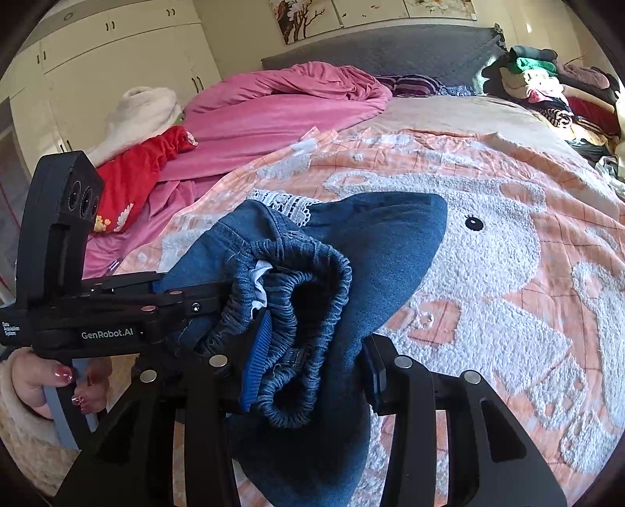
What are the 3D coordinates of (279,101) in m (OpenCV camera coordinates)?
(-0.096, -0.484, 0.633)

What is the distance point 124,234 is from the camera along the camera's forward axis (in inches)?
19.43

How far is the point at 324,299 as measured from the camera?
112 millimetres

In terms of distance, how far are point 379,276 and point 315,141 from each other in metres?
0.626

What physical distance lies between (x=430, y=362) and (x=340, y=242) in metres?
0.111

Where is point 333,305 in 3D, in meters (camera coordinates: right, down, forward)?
(0.010, 0.022, 0.103)

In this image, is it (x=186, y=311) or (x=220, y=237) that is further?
(x=220, y=237)

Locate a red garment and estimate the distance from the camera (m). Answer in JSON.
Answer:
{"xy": [136, 171], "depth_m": 0.467}

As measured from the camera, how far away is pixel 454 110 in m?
0.747

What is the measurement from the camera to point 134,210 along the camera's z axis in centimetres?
47.3

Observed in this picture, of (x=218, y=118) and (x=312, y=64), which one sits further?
(x=312, y=64)

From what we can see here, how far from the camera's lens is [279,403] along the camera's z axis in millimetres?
93

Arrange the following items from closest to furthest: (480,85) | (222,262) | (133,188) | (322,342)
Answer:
(322,342)
(222,262)
(133,188)
(480,85)

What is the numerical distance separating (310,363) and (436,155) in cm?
43.5

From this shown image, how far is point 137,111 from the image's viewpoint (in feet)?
1.614

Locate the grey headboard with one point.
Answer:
[390,50]

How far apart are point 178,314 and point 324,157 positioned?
44.6cm

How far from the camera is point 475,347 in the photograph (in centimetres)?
14.2

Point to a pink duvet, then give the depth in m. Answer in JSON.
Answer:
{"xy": [274, 113], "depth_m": 0.617}

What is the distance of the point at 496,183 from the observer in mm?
264

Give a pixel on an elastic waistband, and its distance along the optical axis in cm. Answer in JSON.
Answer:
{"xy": [308, 273], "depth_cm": 11.8}
